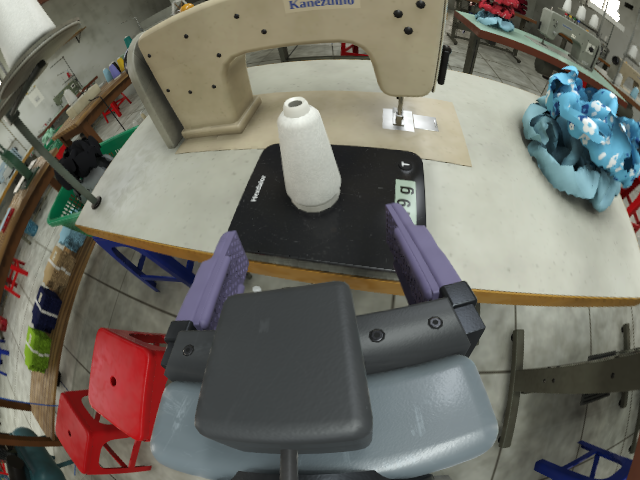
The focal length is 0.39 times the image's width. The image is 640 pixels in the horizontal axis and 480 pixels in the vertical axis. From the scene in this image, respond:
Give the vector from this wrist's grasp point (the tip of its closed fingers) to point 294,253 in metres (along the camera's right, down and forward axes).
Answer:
(-0.021, 0.017, 0.091)

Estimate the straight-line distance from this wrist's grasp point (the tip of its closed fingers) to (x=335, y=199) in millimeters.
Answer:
121

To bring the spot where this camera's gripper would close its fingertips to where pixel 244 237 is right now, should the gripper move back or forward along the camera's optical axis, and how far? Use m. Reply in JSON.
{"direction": "forward", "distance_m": 0.107}

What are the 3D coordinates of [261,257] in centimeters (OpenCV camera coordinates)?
(-6.6, 2.0, 27.2)

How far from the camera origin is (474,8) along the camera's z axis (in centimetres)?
169.6

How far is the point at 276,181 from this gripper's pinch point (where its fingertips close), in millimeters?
163

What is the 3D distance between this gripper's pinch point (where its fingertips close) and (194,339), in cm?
10.1

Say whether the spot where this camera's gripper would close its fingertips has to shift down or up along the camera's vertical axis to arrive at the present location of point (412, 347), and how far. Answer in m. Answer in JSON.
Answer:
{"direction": "down", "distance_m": 0.032}

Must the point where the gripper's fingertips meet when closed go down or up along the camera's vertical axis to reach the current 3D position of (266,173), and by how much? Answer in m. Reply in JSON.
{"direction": "up", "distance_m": 0.083}

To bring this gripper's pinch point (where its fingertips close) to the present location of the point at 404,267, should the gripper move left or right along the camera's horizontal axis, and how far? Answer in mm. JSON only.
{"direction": "right", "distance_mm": 49}

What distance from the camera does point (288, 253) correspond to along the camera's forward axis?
250 millimetres

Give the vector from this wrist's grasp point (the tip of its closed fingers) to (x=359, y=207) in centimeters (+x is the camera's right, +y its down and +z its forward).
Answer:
(4.8, -3.2, 10.7)

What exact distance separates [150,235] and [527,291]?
19.95 inches

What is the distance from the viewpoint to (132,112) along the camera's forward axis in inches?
94.79

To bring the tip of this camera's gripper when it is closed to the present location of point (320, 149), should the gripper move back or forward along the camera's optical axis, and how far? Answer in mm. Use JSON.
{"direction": "forward", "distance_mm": 47}

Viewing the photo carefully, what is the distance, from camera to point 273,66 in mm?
523

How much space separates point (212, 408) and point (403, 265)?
0.364 feet

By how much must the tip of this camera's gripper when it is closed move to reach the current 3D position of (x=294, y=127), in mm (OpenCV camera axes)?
(-15, -86, 24)

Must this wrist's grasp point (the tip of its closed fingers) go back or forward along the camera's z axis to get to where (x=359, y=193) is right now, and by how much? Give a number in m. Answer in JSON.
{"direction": "forward", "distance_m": 0.115}

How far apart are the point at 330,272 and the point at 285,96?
1.208 ft
